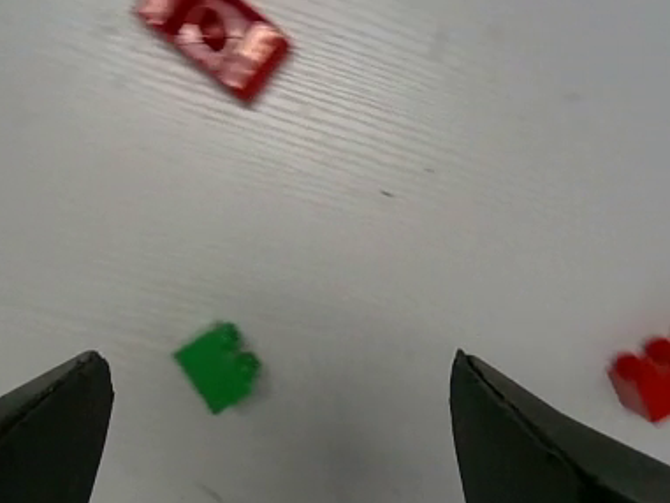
Input: How far off is the spot at [213, 171] from whoever took this picture? Measure in cm. No need to be exact.
Output: about 31cm
Input: The spot at [201, 363] — depth? Measure in cm. No need to be exact.
Output: about 28cm
Input: What's the depth to the spot at [213, 80]? Measure in cm. No need to be exact.
Output: about 30cm
Input: How far does the camera sit from the spot at [81, 88]? Measure in cm. No need to be exact.
Output: about 30cm
Input: Camera distance of the spot at [378, 132]? Measure in cm. No need to be exact.
Output: about 31cm
Input: Distance between the spot at [604, 275] and the spot at [378, 132] please
Measure in cm. No need to be exact.
Output: about 12cm
Input: Checking: how far is the spot at [76, 257] from my camera right now? Measure in cm. No need to be exact.
Output: about 31cm
